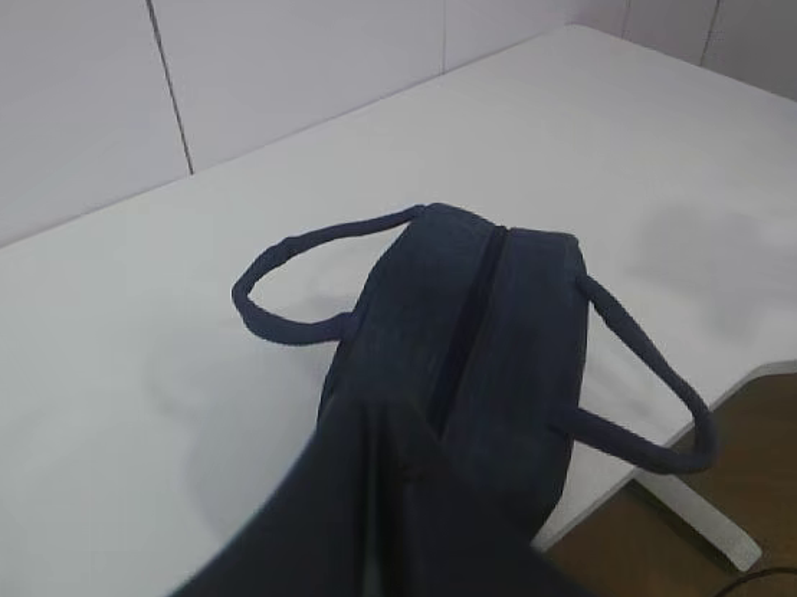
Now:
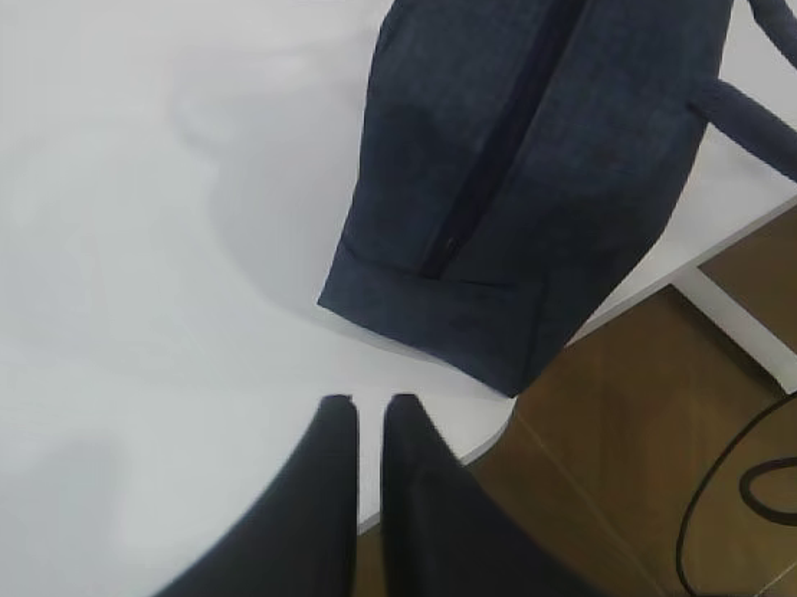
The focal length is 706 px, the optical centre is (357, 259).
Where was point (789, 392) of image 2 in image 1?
[742, 569]
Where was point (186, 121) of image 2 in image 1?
[163, 387]
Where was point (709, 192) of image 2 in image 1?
hidden
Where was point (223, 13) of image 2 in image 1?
[195, 281]
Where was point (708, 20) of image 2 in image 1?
[559, 359]
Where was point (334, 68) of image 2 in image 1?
hidden
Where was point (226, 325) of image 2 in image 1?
hidden
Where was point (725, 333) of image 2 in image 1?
[677, 512]
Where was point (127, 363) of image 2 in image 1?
out of view
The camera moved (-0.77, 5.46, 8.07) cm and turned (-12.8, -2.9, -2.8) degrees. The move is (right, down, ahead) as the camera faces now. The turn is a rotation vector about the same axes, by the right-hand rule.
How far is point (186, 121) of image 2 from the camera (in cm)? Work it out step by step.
Same point in image 1: (163, 387)
Lens distortion: small
With the camera's turn undone = (163, 387) rotated by (12.8, 2.9, 2.8) degrees = (201, 219)
Parallax in y = 219 − 121 = 98 px
Pixels from centre = 219 − 259 = -40 px
Depth = (focal length × move down − pixels from centre × move ahead) ÷ parallax = (706 × 5.46 − (-40) × 8.07) ÷ 98 = (3854.76 − (-322.8)) ÷ 98 = 4177.56 ÷ 98 = 42.6 cm
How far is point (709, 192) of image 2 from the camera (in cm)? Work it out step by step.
Same point in image 1: hidden, so can't triangulate
Depth ≈ 37.7 cm
